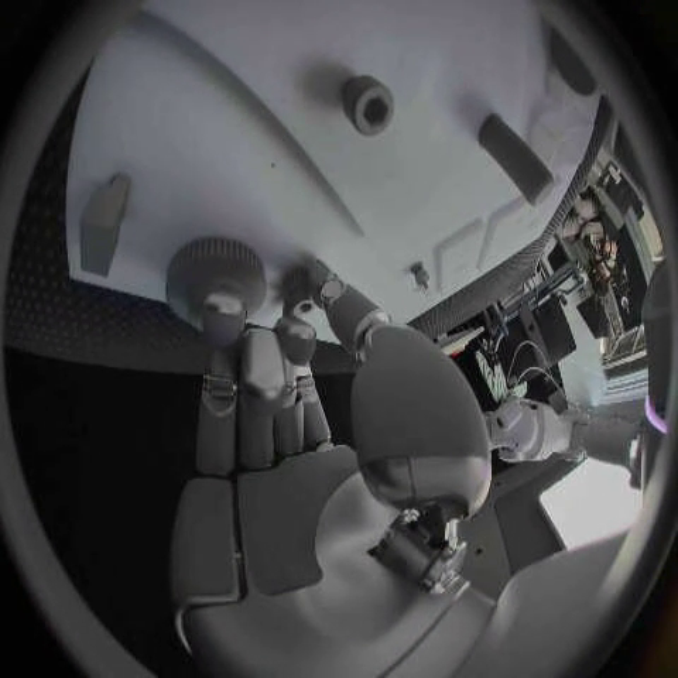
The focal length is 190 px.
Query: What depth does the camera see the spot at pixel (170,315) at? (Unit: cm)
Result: About 10.8 cm
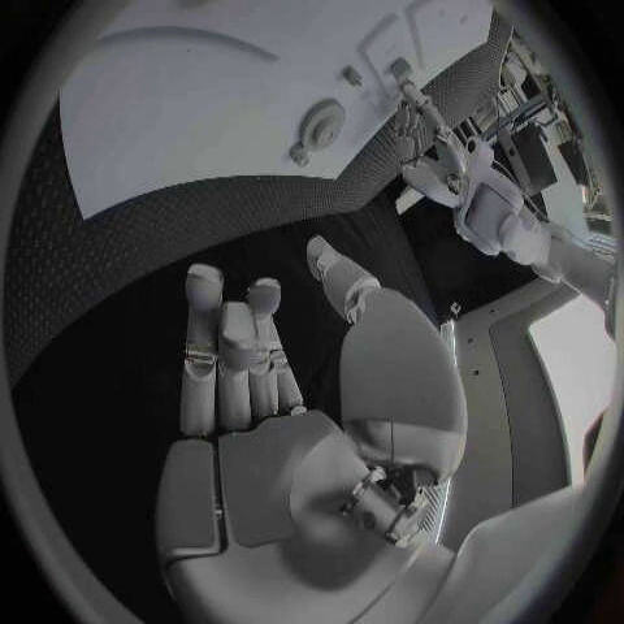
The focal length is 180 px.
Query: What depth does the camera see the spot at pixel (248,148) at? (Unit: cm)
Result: About 14.3 cm
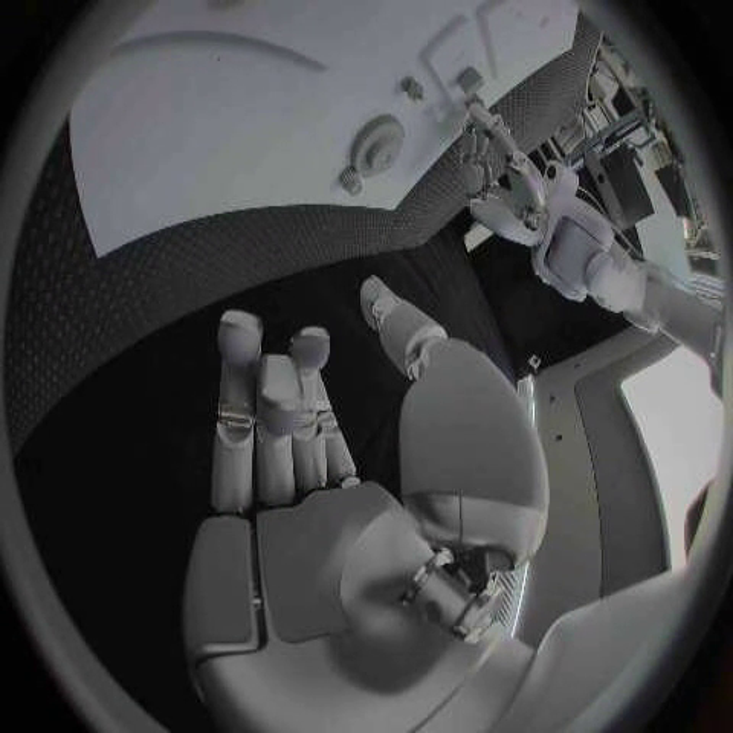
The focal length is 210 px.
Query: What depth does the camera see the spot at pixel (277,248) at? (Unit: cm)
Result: About 22.5 cm
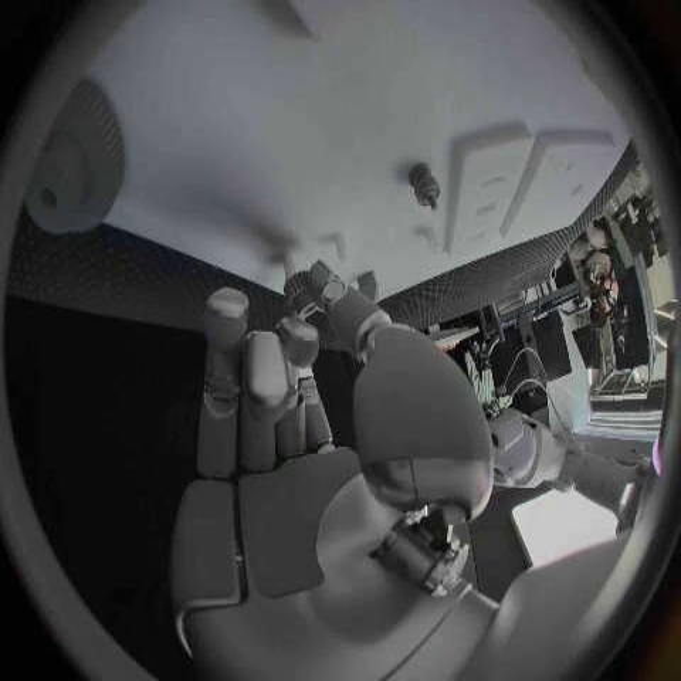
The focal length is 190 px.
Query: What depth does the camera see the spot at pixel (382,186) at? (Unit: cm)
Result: About 9.3 cm
